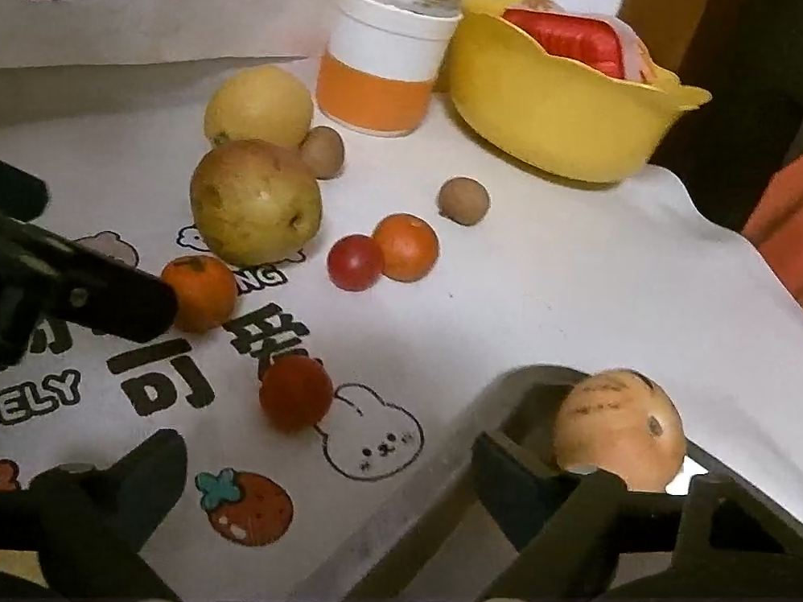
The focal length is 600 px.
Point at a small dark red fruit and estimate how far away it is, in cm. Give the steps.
Location: (356, 262)
Edges: (355, 234), (355, 291)
Span in the image = 291 - 234 = 57 px
Real span ≈ 2.5 cm
Distance from the camera = focal length × real span / span in the image = 600 × 2.5 / 57 = 26.3 cm
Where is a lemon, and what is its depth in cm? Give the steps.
Location: (263, 103)
Edges: (207, 104), (313, 107)
Span in the image = √((313 - 207)² + (107 - 104)²) = 106 px
Real span ≈ 5.6 cm
Distance from the camera = focal length × real span / span in the image = 600 × 5.6 / 106 = 31.7 cm
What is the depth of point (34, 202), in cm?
22.0
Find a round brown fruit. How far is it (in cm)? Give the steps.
Location: (464, 201)
Edges: (441, 189), (487, 212)
Span in the image = √((487 - 441)² + (212 - 189)²) = 51 px
Real span ≈ 2.9 cm
Distance from the camera = focal length × real span / span in the image = 600 × 2.9 / 51 = 34.1 cm
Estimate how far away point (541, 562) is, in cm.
6.6
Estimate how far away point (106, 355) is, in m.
0.207
